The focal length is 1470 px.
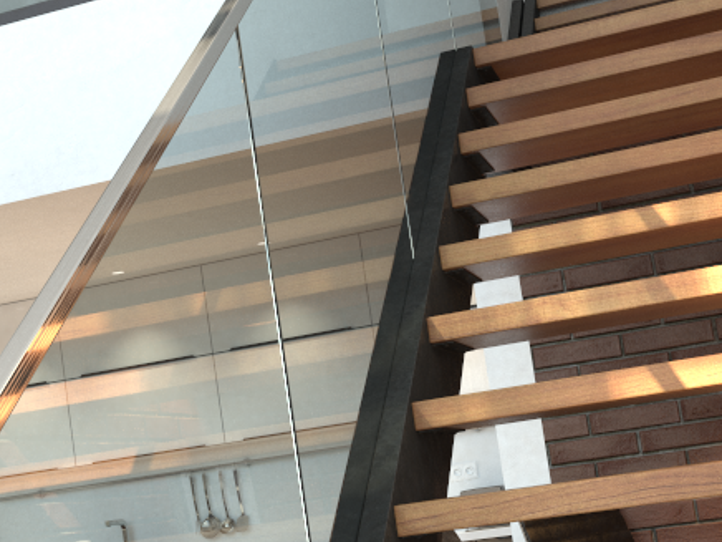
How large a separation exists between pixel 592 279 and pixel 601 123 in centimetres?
157

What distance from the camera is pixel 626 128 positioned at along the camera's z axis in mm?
3692

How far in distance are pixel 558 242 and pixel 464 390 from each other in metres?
4.24

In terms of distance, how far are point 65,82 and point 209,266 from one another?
4056mm

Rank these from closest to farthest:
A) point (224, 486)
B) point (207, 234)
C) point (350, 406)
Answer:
point (224, 486), point (207, 234), point (350, 406)

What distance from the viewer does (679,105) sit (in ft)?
11.7

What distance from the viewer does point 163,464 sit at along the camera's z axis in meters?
1.54

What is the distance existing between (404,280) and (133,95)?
114 inches

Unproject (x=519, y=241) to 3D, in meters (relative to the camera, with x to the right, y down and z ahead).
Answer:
(0.32, -0.06, 3.10)

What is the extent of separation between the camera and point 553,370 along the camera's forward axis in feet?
16.7

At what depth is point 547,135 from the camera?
11.9 feet

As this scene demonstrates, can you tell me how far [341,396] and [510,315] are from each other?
613 millimetres

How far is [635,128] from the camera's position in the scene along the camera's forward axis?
12.2 ft

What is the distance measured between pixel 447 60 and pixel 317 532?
2.21 metres

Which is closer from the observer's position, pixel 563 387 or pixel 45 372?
pixel 45 372

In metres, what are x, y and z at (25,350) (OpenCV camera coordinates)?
(-0.29, 0.07, 1.26)

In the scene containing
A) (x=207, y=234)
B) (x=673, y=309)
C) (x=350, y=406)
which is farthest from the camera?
(x=673, y=309)

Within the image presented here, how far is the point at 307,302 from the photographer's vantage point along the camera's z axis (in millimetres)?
2221

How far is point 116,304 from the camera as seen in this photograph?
4.92 feet

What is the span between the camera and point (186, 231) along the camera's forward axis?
1752 mm

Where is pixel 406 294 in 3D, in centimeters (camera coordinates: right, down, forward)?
(9, 5, 296)

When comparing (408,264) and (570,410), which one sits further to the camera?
(408,264)

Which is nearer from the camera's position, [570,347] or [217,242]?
[217,242]
